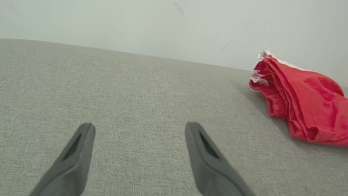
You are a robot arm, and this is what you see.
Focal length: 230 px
* **the garment at 319,113 depth (inches):** 12
* **the spot at pixel 341,160 depth (from camera) (inches):** 12
* **the spot at pixel 339,193 z distance from camera (inches):** 10
* **true distance the spot at pixel 201,146 to the spot at pixel 341,160 (inches):** 11
* **the spot at pixel 133,78 z distance from camera (inches):** 13
